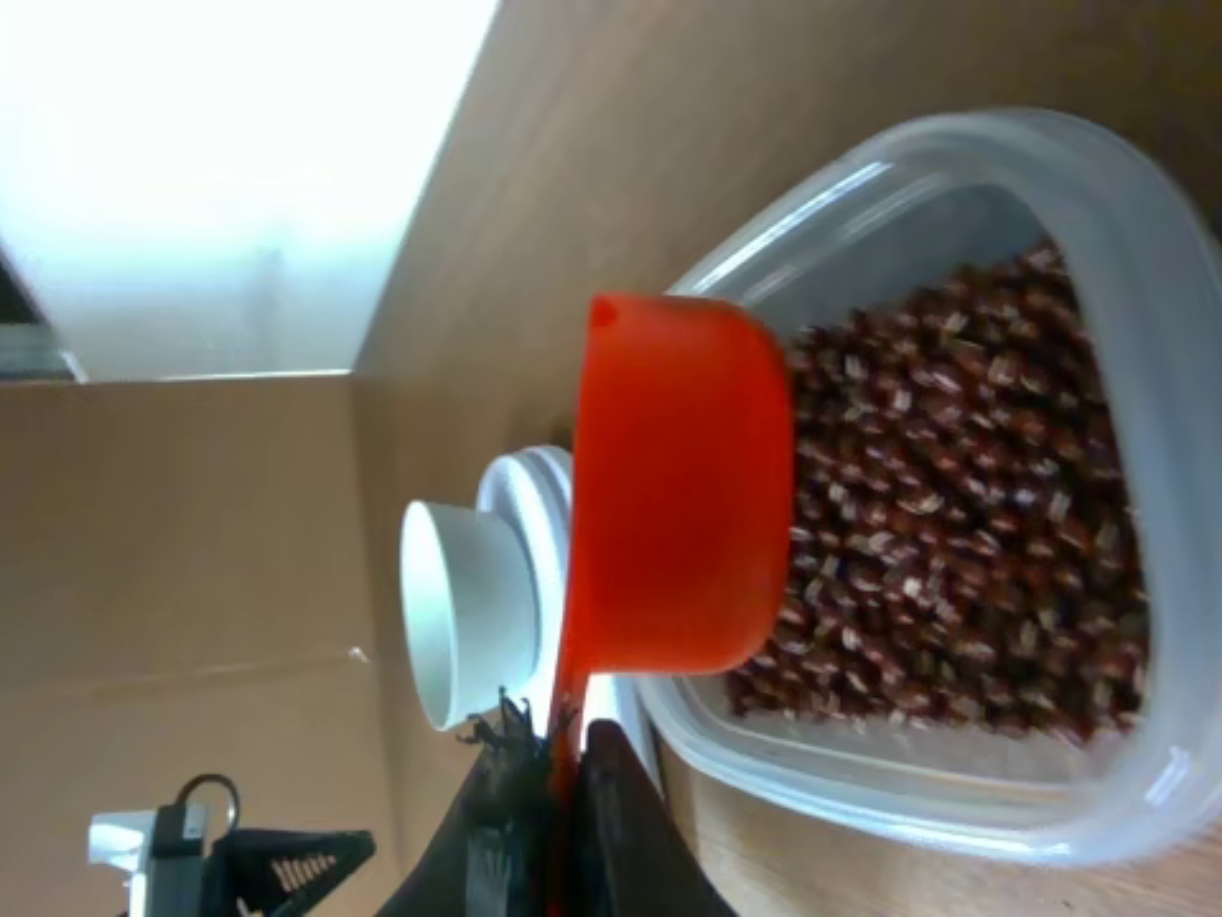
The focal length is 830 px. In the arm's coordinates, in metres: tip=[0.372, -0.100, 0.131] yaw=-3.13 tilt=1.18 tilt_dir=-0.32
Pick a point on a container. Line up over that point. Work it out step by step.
Container: pixel (963, 187)
Going straight down, the gripper lands at: (1127, 643)
Offset right in the picture ≈ -0.018 m
Offset up in the picture ≈ 0.073 m
Picture right, in the arm's axes = (cos(yaw), sin(yaw)) = (cos(-3.13), sin(-3.13)) = (-1.000, -0.012)
Picture up, in the arm's axes = (-sin(yaw), cos(yaw)) = (0.012, -1.000)
Move = offset right × picture right + offset up × picture up = -0.018 × (-1.000, -0.012) + 0.073 × (0.012, -1.000) = (0.019, -0.073) m
New position = tip + move = (0.372, -0.100) + (0.019, -0.073) = (0.391, -0.173) m
Distance to move = √(0.019² + (-0.073)²) = 0.075 m
Lined up already (within 0.02 m)? 0.075 ≥ 0.02, so no
